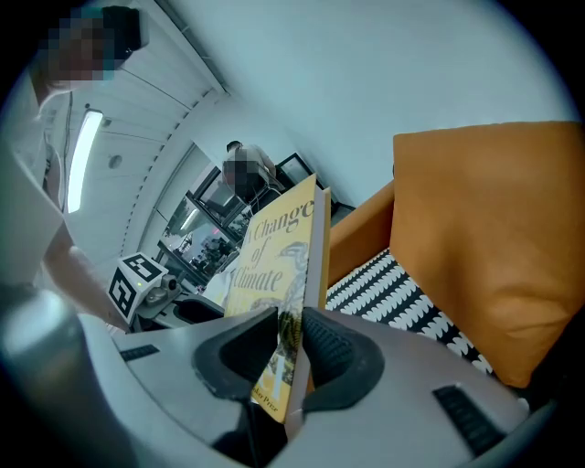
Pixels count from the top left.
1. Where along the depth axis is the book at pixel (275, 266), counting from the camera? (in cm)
approximately 13.2 centimetres
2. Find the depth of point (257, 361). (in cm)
approximately 7.0 centimetres
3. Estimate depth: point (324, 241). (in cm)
approximately 12.8 centimetres
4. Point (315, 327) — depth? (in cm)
approximately 8.1 centimetres
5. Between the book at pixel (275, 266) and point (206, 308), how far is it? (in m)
approximately 0.177 metres
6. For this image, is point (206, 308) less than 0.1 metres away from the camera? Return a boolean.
false
